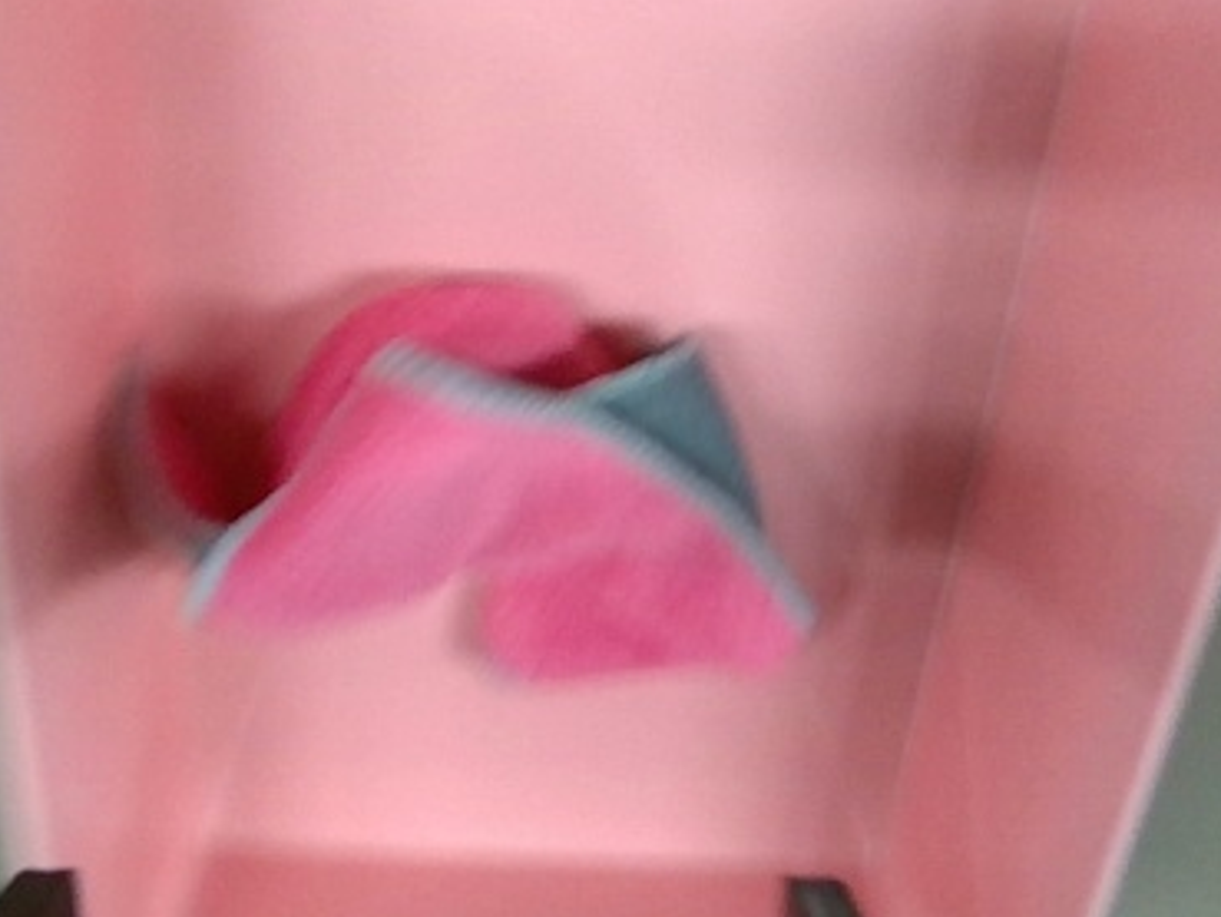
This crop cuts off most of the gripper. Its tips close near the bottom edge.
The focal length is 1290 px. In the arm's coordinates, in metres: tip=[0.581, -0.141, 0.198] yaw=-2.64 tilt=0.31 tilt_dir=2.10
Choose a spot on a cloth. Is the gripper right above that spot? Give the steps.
Cloth: at (488, 511)
Going straight down, the gripper lands at: (468, 441)
Gap right in the image ≈ 0.004 m
Gap up in the image ≈ -0.019 m
Image right, in the arm's axes = (cos(yaw), sin(yaw)) = (cos(-2.64), sin(-2.64)) = (-0.877, -0.481)
Image up, in the arm's axes = (-sin(yaw), cos(yaw)) = (0.481, -0.877)
Move = gap right · image right + gap up · image up = 0.004 · (-0.877, -0.481) + (-0.019) · (0.481, -0.877) = (-0.013, 0.015) m
Target = tip + move = (0.581, -0.141) + (-0.013, 0.015) = (0.568, -0.126) m
Distance to move = √((-0.013)² + 0.015²) = 0.01985 m
Lined up (within 0.02 m)? 0.01985 < 0.02, so yes
